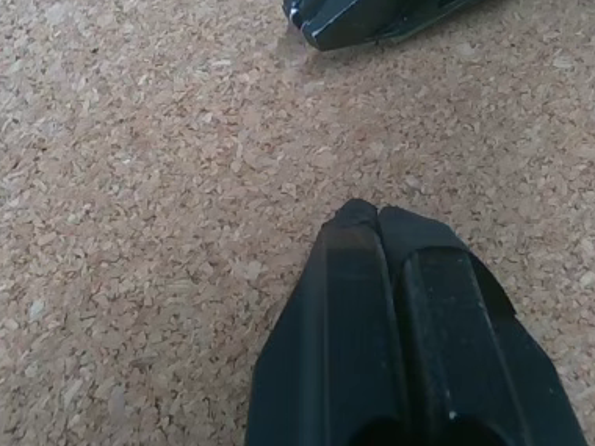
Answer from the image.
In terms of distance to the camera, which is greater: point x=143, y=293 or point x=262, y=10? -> Point x=262, y=10.
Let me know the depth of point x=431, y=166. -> 0.110 m.
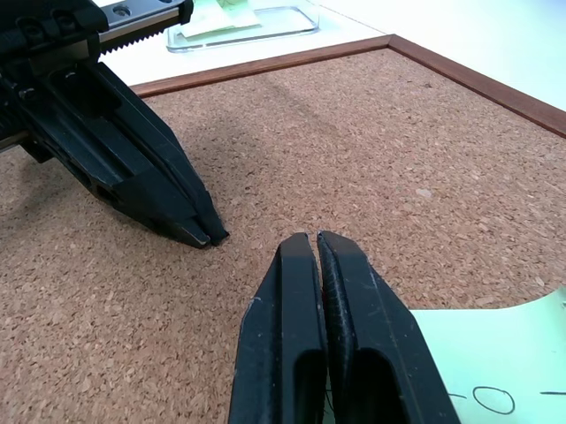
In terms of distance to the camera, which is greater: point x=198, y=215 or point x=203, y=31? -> Point x=203, y=31.
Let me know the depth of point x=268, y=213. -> 0.132 m.
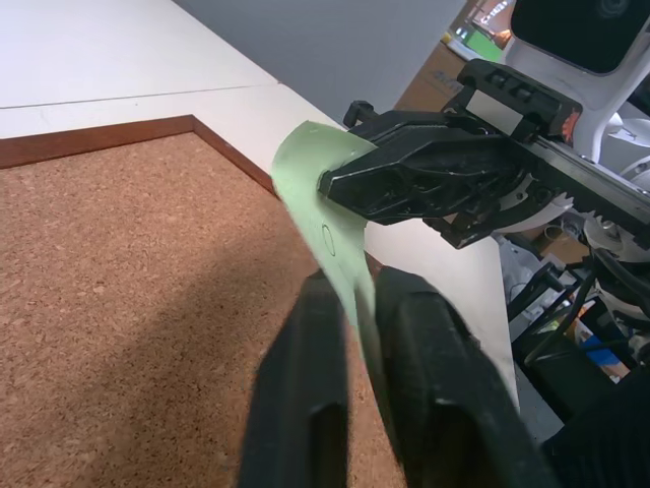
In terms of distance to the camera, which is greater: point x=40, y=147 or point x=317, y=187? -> Point x=40, y=147.
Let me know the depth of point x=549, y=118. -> 0.132 m.
